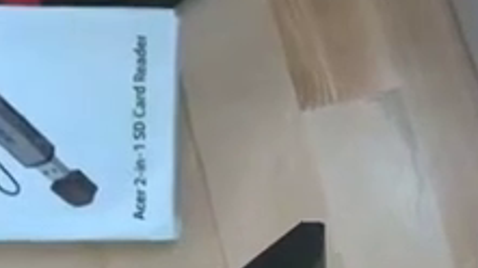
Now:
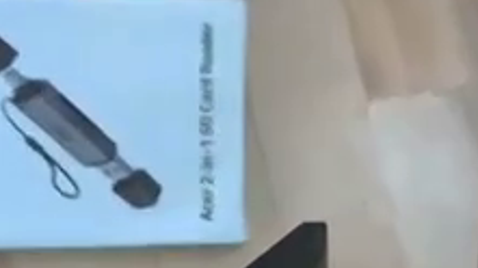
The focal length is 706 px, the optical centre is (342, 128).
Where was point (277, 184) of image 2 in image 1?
[214, 186]
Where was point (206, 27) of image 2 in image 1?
[140, 38]
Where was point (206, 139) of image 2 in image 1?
[139, 143]
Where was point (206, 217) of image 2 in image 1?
[139, 215]
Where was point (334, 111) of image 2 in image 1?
[267, 117]
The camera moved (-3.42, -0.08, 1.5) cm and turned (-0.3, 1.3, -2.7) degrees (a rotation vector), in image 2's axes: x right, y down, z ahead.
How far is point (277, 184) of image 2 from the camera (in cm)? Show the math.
Match in image 1: (214, 186)
Lens distortion: small
Corrected for the turn = (214, 186) rotated by (0.3, -1.3, 2.7) degrees = (195, 176)
Shift in x = 195 - 277 = -82 px
Pixels from centre = 195 - 342 = -147 px
Depth = (focal length * move right - pixels from centre * move ahead) / shift = (706 * (-3.42) - (-147) * 1.5) / (-82) = (-2414.52 - (-220.5)) / (-82) = -2194.02 / (-82) = 26.8 cm
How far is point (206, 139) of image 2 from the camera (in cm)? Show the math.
Match in image 1: (139, 143)
Lens distortion: small
Corrected for the turn = (139, 143) rotated by (0.3, -1.3, 2.7) degrees = (121, 129)
Shift in x = 121 - 206 = -85 px
Pixels from centre = 121 - 342 = -221 px
Depth = (focal length * move right - pixels from centre * move ahead) / shift = (706 * (-3.42) - (-221) * 1.5) / (-85) = (-2414.52 - (-331.5)) / (-85) = -2083.02 / (-85) = 24.5 cm
